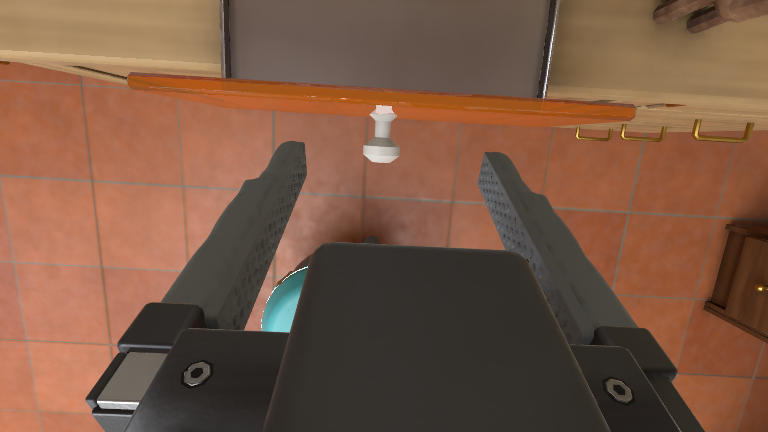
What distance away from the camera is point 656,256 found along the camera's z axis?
124.9 centimetres

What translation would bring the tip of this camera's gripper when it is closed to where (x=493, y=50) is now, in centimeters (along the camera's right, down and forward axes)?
(7.7, -9.9, 10.0)

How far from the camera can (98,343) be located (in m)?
1.309

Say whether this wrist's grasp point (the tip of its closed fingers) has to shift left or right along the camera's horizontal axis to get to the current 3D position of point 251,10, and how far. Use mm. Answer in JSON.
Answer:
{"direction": "left", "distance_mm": 101}

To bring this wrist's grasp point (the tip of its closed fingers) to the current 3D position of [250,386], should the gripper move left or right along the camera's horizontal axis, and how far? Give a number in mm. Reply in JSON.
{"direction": "left", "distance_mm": 25}

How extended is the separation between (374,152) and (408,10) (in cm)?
11.1

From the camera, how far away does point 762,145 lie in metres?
1.170

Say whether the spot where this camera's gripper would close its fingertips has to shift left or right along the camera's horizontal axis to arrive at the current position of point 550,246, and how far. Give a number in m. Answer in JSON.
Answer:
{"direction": "right", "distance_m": 0.044}

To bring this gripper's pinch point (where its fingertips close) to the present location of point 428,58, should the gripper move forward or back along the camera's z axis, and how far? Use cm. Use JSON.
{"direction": "forward", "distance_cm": 10.1}

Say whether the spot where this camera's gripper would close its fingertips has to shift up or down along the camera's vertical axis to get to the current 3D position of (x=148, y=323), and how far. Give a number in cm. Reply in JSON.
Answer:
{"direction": "down", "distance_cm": 4.6}

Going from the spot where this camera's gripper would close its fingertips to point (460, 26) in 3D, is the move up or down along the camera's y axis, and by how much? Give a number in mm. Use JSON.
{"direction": "up", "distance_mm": 115}

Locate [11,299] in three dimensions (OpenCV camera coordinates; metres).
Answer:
(-1.321, 0.296, 1.271)

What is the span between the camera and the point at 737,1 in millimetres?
221

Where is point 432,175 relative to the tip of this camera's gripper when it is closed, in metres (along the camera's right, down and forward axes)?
(0.156, -0.109, 1.019)

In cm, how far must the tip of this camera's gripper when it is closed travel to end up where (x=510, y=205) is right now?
6.0

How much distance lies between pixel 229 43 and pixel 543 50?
0.233 metres

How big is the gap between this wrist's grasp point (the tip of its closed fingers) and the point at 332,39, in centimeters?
15.0

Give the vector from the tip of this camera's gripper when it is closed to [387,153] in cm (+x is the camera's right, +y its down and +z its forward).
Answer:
(-0.2, -1.7, 7.4)

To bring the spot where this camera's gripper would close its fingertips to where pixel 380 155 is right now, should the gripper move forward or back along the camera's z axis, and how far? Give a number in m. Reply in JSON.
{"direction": "forward", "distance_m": 0.073}

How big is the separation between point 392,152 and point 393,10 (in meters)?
0.108
